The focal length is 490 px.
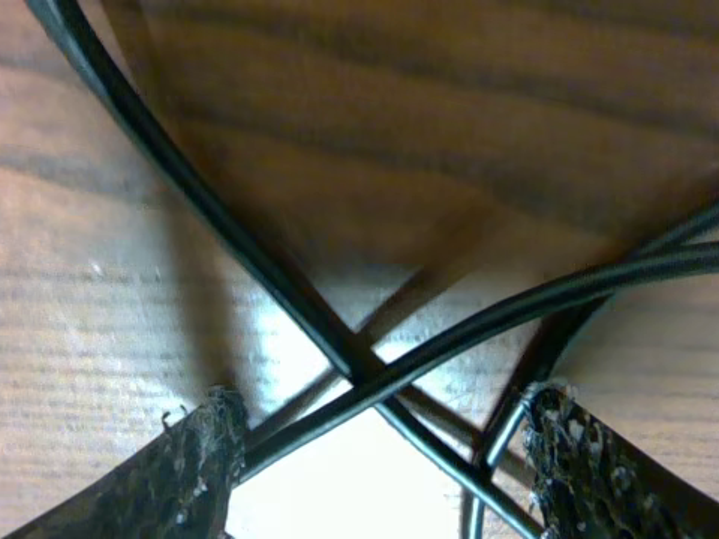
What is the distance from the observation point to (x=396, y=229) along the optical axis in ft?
0.259

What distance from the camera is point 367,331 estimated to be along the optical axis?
0.087m

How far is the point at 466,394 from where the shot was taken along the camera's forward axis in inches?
3.70

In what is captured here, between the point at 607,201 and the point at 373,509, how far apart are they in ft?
0.266

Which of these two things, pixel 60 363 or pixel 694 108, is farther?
pixel 60 363

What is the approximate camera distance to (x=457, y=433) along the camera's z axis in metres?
0.098

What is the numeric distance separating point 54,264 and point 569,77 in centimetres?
8.6

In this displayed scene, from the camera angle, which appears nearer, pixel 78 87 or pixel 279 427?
pixel 78 87

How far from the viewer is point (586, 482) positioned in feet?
0.223

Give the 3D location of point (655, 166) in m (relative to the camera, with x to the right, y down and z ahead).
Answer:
(0.046, -0.016, 0.074)

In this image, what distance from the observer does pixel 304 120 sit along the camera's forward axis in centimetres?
7.1

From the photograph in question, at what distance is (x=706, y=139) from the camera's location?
0.072m

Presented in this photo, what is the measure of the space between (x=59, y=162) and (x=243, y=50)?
0.033 metres

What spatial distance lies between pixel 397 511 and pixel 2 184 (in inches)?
3.88

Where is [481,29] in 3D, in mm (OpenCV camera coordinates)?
(17, -33, 66)

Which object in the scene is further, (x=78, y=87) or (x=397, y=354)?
(x=397, y=354)

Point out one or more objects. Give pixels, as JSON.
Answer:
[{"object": "thin black cable", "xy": [616, 279]}]

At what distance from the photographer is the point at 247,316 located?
0.086 metres
